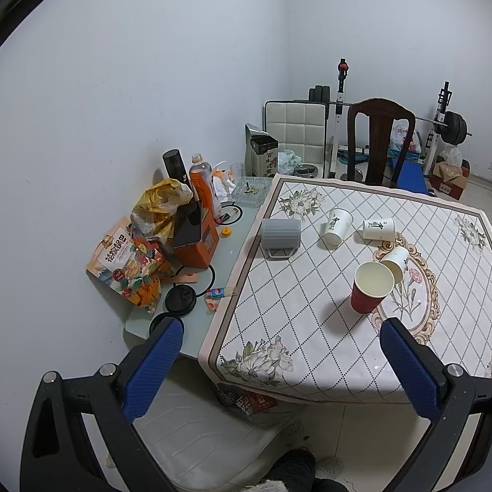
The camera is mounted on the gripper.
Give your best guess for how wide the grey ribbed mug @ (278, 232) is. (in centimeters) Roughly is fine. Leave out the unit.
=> 10
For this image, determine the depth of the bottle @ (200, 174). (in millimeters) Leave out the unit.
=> 637
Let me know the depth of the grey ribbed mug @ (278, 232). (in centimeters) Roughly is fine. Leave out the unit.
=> 62
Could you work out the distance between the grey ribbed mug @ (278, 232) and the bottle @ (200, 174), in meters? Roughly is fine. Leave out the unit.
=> 0.28
